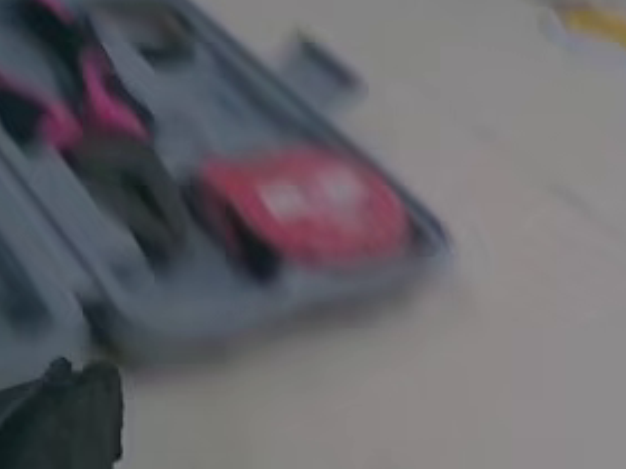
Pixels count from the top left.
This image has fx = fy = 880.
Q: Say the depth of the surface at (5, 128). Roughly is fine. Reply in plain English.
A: From where the picture was taken, the surface at (5, 128) is about 266 mm away.
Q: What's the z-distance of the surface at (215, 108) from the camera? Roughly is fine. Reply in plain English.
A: The distance between the lens and the surface at (215, 108) is 317 mm.
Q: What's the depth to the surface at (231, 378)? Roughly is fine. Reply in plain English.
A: In camera coordinates, the surface at (231, 378) has a depth of 226 mm.
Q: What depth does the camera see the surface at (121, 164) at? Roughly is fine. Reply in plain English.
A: The distance between the lens and the surface at (121, 164) is 264 mm.
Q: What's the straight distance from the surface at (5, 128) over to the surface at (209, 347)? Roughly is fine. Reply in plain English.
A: distance from the surface at (5, 128) to the surface at (209, 347) is roughly 95 mm
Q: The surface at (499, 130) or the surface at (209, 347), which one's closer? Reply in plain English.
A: Of the surface at (209, 347) and the surface at (499, 130), the shallower in depth is the surface at (209, 347).
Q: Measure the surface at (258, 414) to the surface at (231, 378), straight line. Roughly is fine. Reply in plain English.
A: The surface at (231, 378) lies at a distance from the surface at (258, 414) of about 13 mm.
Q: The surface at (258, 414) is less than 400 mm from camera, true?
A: Yes
